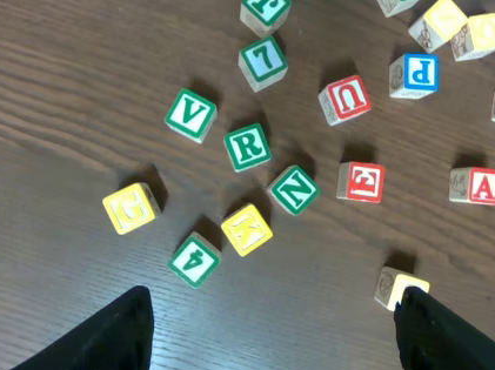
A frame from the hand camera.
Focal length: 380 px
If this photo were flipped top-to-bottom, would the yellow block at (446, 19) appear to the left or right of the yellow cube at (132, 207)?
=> right
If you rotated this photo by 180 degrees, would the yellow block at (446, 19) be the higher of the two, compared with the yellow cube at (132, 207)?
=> no
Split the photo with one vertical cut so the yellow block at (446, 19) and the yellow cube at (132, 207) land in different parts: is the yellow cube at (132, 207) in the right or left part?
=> left
